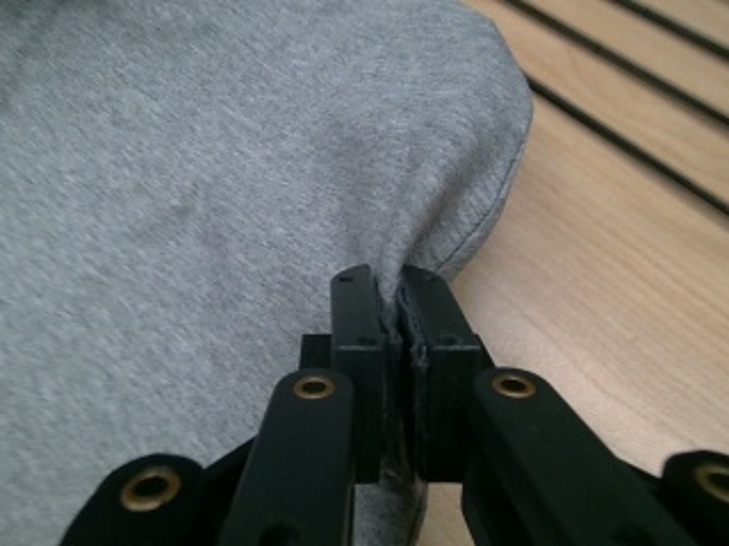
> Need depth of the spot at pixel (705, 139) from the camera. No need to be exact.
175 millimetres.
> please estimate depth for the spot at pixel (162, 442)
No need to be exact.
117 millimetres.
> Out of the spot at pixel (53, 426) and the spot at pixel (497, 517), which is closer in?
The spot at pixel (497, 517).
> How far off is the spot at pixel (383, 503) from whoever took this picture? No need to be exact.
91 millimetres.
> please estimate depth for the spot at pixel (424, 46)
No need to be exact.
162 millimetres.
